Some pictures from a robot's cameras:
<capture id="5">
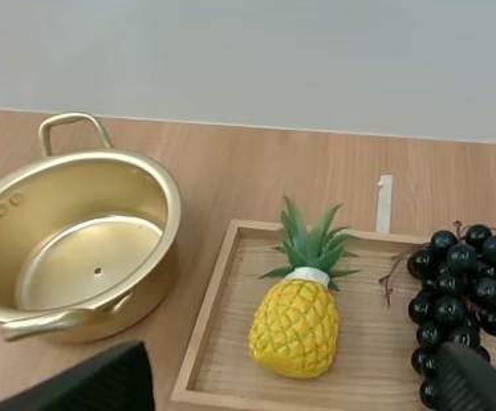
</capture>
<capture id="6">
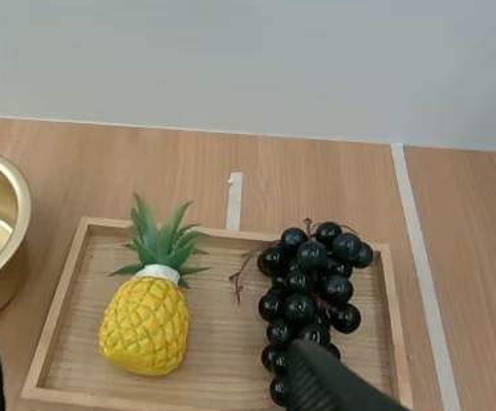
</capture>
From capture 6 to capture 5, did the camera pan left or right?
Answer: Left
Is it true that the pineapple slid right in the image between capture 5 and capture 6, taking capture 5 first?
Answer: No
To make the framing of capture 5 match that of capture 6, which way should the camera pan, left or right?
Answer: Right
